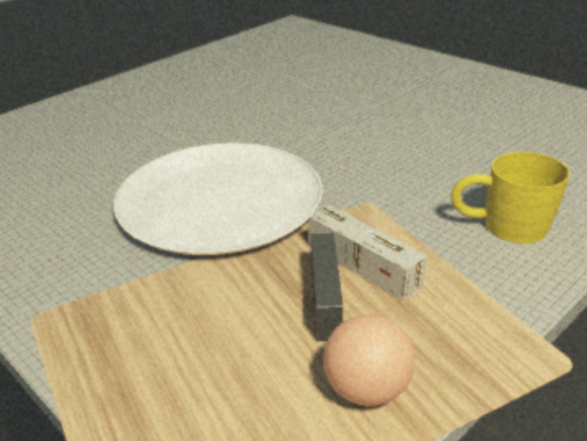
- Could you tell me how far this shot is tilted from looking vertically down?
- 56 degrees
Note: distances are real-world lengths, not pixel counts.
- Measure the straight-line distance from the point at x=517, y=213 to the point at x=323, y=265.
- 0.20 m
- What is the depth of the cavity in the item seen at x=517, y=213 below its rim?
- 0.06 m
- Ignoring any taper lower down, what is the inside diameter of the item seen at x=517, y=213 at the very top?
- 0.07 m
